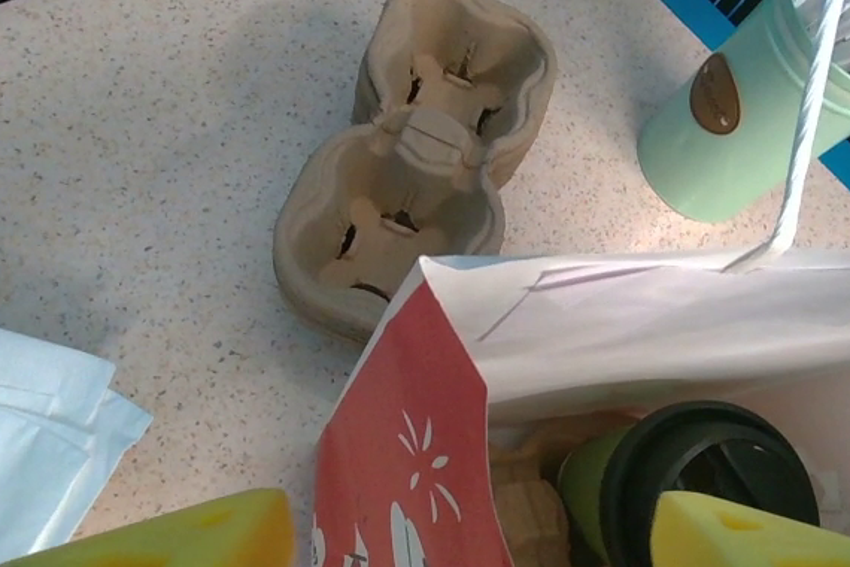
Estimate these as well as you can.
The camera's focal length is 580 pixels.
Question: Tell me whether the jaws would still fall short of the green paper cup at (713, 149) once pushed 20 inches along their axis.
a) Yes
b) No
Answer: b) No

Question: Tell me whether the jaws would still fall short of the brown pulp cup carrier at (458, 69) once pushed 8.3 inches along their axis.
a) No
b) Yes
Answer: b) Yes

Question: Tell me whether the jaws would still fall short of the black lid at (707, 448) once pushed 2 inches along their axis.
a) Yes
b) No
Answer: a) Yes

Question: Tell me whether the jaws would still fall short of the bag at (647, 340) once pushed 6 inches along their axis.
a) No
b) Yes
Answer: a) No

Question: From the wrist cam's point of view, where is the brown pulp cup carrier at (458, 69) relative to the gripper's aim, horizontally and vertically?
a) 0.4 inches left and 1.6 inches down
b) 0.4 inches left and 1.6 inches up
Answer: b) 0.4 inches left and 1.6 inches up

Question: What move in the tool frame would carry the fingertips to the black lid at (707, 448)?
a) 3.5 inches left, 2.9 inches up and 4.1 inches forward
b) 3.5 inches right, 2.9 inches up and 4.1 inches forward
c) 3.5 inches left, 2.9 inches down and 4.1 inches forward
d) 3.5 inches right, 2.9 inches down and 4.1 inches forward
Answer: d) 3.5 inches right, 2.9 inches down and 4.1 inches forward

